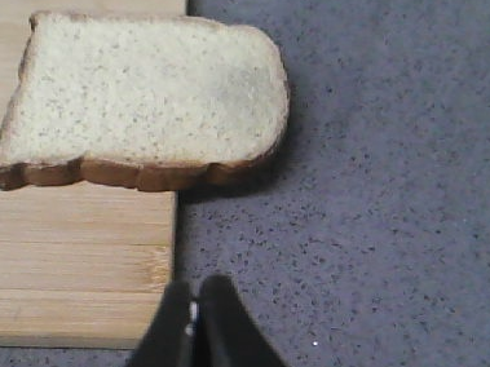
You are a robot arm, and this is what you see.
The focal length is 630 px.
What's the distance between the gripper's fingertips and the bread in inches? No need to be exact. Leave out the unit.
8

